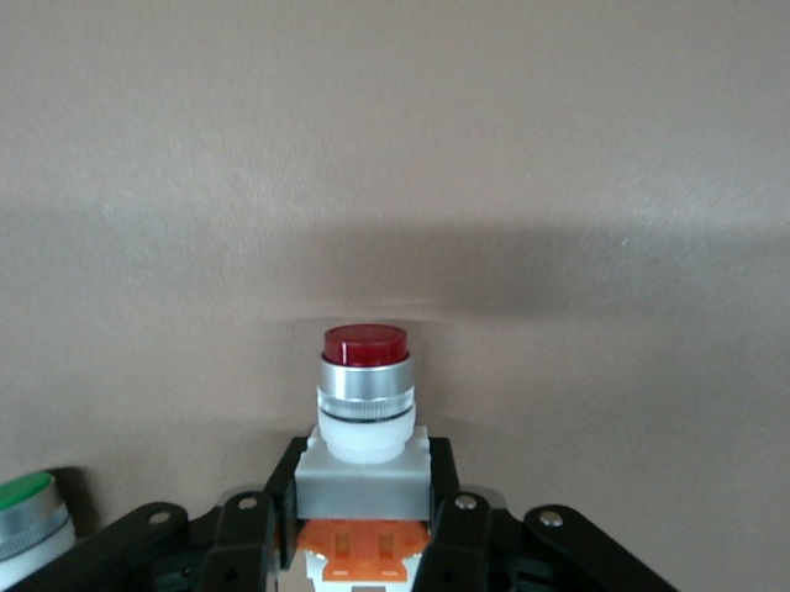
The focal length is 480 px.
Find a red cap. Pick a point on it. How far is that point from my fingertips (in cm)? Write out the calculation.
Where the fingertips would meet: at (368, 482), depth ≈ 16.4 cm
Red cap: at (363, 345), depth ≈ 12.8 cm
Ahead = object depth - fingertip depth = 12.8 - 16.4 = -3.6 cm
Right of the fingertips ≈ 0.1 cm
Down from the fingertips ≈ -5.0 cm
Total distance = √(ahead² + right² + down²) = √((-3.6)² + 0.1² + (-5.0)²) = 6.2 cm
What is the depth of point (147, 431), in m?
0.17
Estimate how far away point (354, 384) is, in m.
0.13
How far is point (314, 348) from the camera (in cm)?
16.3
